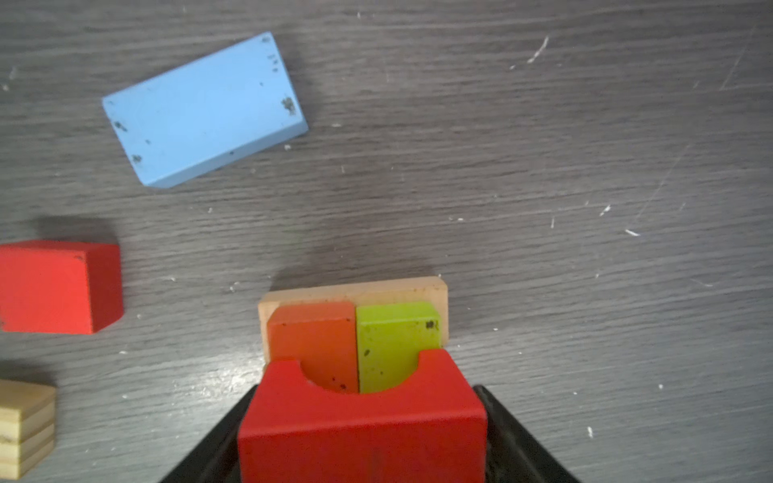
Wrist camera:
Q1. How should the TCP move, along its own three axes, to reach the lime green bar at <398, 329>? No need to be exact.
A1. 1 cm to the right; 2 cm up; 1 cm forward

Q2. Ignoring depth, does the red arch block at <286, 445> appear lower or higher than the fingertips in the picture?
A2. lower

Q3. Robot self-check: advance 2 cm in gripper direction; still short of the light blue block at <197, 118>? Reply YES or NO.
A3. YES

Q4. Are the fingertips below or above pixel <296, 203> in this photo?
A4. below

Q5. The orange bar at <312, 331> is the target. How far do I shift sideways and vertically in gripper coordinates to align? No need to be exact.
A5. 2 cm to the left; 2 cm up

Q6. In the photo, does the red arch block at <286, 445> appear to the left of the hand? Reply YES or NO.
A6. YES

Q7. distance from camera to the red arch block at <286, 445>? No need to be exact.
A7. 6 cm

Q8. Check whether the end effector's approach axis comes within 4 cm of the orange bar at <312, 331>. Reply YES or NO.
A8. YES

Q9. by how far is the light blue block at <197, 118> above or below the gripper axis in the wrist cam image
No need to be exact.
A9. 8 cm up

